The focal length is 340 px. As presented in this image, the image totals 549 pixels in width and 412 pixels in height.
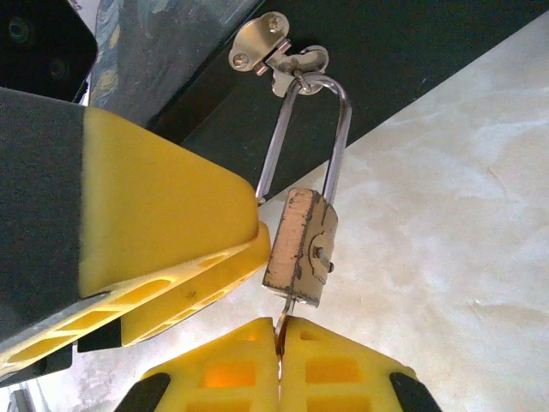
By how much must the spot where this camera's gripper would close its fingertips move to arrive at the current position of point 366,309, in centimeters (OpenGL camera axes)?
(3.8, -0.7, -4.9)

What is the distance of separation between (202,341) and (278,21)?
0.182 m

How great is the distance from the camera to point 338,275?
0.156 meters

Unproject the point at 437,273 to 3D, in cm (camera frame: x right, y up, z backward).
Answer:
(6.2, -2.4, -12.7)

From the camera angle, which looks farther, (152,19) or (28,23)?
(152,19)

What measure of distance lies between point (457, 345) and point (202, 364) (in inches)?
3.70

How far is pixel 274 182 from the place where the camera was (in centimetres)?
18.6

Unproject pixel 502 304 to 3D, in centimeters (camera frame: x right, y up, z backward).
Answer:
(7.6, -3.1, -11.1)

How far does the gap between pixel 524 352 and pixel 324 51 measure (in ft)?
0.380

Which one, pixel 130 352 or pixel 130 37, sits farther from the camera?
pixel 130 352

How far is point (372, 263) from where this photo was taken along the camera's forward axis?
0.478ft

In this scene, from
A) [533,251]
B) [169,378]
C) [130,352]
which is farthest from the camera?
[130,352]

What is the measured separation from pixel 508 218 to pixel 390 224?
4.3 centimetres

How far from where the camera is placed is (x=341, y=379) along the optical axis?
7.2 cm

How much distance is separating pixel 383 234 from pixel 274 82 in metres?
0.077

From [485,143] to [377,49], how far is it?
0.054 m

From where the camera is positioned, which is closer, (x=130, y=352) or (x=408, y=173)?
(x=408, y=173)

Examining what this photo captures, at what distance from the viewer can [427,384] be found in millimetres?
121

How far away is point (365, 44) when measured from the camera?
0.117 meters

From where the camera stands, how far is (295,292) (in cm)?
8.3

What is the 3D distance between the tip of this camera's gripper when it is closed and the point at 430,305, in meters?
0.067

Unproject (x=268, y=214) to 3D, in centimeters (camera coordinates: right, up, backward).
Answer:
(-0.4, -0.3, -19.7)

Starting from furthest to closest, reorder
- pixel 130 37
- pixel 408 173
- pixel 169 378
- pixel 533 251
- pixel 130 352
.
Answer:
pixel 130 352 > pixel 130 37 > pixel 408 173 > pixel 533 251 > pixel 169 378

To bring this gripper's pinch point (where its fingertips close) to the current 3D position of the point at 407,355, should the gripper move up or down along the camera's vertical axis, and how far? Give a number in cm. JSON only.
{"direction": "down", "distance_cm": 2.0}

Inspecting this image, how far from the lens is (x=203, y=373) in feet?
0.218

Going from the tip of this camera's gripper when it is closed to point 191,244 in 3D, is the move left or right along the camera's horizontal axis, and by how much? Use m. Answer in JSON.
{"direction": "left", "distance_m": 0.017}

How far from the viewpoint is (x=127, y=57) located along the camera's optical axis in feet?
0.559
